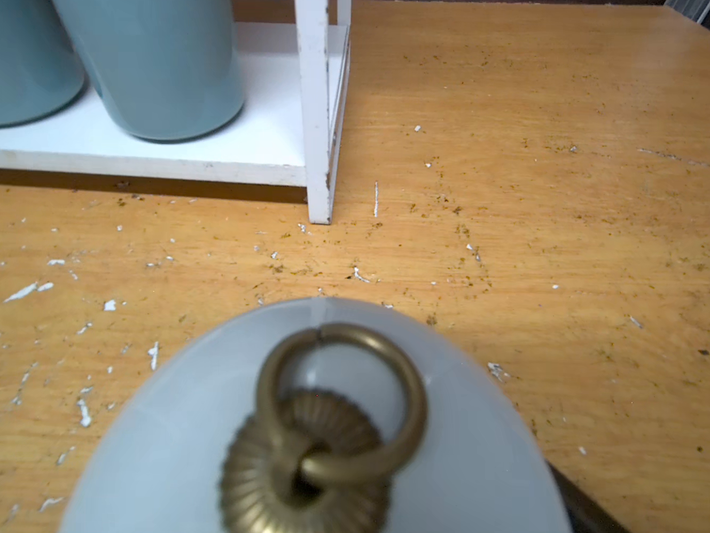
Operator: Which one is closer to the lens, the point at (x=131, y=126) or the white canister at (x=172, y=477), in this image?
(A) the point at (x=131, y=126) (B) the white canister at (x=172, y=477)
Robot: (B) the white canister at (x=172, y=477)
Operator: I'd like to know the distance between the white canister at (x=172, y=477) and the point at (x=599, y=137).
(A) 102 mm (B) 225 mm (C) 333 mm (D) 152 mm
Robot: (C) 333 mm
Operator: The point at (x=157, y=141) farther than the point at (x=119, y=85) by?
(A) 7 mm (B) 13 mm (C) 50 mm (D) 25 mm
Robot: (D) 25 mm
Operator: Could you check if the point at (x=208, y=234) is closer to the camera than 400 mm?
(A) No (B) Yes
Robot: (B) Yes
